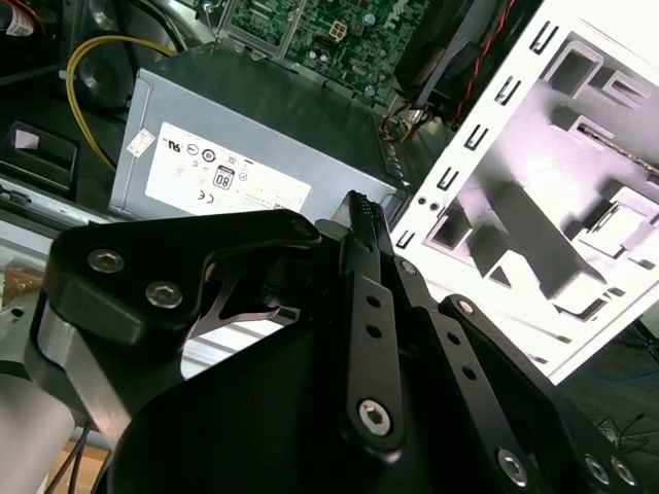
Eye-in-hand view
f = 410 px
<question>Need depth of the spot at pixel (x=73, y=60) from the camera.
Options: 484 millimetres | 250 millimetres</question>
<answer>250 millimetres</answer>
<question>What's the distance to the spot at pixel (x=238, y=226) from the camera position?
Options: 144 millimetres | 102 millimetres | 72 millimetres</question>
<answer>102 millimetres</answer>
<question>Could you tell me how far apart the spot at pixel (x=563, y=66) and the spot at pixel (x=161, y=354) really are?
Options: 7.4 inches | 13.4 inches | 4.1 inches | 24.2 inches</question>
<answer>13.4 inches</answer>
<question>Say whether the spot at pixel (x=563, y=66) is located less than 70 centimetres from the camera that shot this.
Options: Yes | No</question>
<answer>Yes</answer>
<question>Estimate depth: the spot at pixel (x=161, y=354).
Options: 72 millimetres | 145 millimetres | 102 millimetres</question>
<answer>72 millimetres</answer>
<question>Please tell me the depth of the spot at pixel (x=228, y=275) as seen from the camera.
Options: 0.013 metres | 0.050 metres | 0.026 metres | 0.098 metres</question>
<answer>0.098 metres</answer>
